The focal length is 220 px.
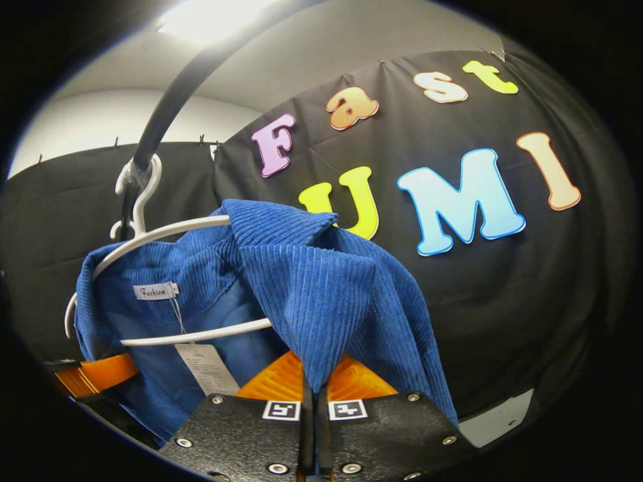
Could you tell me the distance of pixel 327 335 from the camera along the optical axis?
0.096 meters

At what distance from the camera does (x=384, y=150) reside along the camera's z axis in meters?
0.656

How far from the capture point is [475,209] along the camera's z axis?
0.490 m

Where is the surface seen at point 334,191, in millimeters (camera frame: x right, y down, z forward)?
(49, -206, 771)

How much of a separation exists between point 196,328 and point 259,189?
3.084 ft

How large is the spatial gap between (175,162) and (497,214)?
1608mm

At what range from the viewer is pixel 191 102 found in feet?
5.348

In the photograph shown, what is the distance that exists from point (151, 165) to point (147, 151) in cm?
2.2

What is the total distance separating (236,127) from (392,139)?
7.910ft

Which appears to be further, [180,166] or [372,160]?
[180,166]

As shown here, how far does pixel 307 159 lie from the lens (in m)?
0.839

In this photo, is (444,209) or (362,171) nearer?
(444,209)

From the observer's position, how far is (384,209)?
0.662 metres

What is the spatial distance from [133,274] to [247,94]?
2.842 metres

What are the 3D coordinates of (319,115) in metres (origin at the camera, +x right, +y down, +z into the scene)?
(-0.006, -0.627, 0.792)

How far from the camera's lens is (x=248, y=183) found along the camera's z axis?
3.280ft

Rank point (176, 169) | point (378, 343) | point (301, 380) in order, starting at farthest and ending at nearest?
point (176, 169) > point (378, 343) > point (301, 380)

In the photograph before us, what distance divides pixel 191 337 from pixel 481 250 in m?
0.656

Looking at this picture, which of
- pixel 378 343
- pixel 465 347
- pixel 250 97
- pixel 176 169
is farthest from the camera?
pixel 250 97

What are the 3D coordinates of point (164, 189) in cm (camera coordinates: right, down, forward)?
(-97.7, -37.3, 103.9)

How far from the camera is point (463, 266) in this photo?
0.510 m

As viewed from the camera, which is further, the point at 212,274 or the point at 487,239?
the point at 487,239

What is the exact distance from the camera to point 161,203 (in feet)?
3.406
